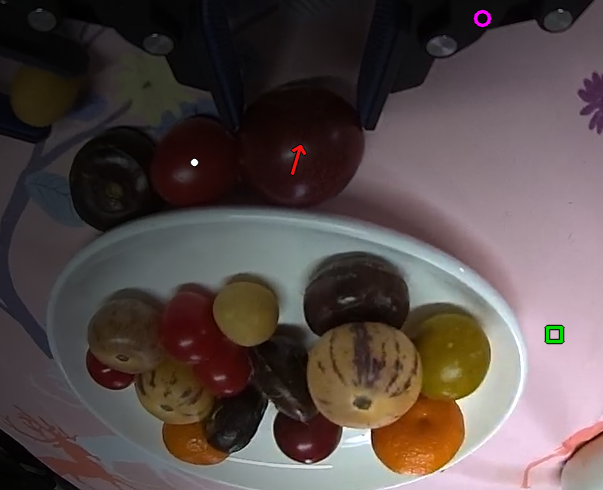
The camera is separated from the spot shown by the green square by 0.190m.
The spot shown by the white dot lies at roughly 0.122m from the camera.
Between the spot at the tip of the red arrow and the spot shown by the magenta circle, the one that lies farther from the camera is the spot at the tip of the red arrow.
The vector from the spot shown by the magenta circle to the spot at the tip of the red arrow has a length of 0.060m.
